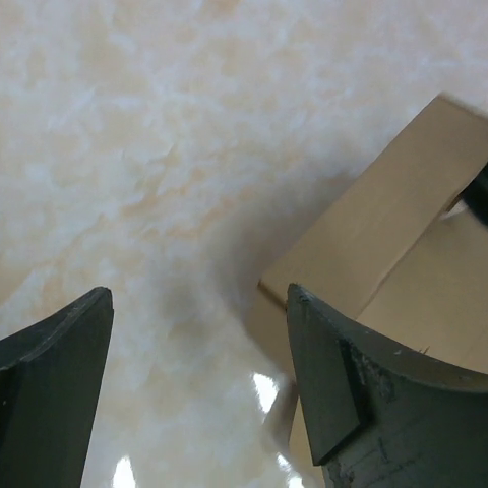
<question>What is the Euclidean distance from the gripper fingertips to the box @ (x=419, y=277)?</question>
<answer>0.261 m</answer>
